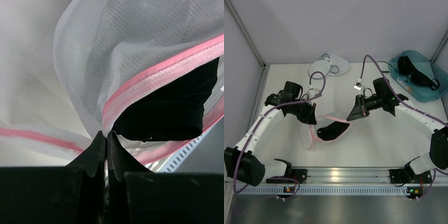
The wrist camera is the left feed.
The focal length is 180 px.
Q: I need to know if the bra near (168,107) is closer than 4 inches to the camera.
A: no
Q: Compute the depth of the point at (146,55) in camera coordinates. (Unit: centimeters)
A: 12.9 centimeters
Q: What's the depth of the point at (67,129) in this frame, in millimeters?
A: 300 millimeters
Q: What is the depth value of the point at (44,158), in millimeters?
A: 298 millimeters
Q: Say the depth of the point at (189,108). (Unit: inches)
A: 7.1 inches
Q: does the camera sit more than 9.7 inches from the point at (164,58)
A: no
